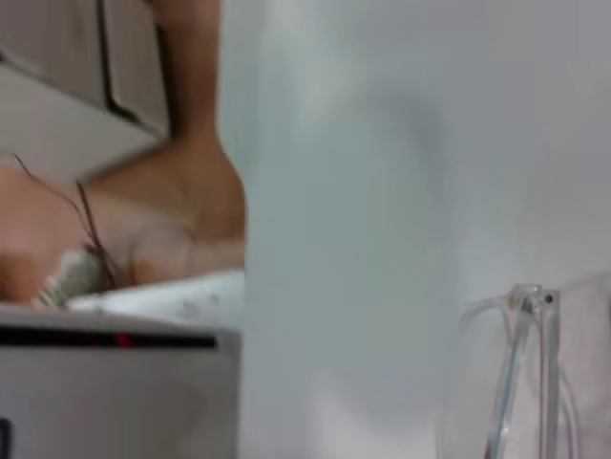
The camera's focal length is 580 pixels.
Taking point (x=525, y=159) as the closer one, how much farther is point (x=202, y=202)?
Approximately 27.3 inches
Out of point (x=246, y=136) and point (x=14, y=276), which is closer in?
Point (x=246, y=136)
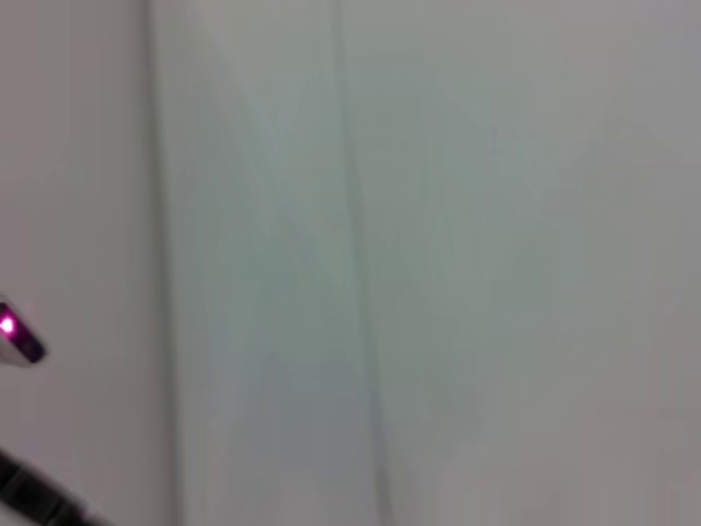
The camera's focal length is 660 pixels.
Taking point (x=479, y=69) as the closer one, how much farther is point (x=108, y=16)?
Approximately 8.8 inches
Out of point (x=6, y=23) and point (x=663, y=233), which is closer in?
Point (x=663, y=233)
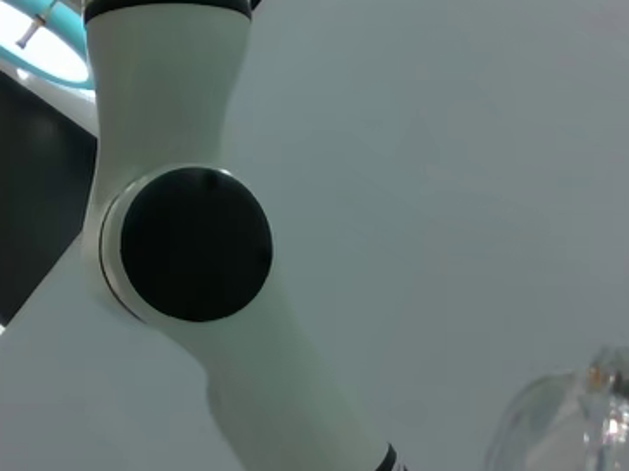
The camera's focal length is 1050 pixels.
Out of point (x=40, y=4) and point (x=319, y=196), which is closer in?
Point (x=319, y=196)
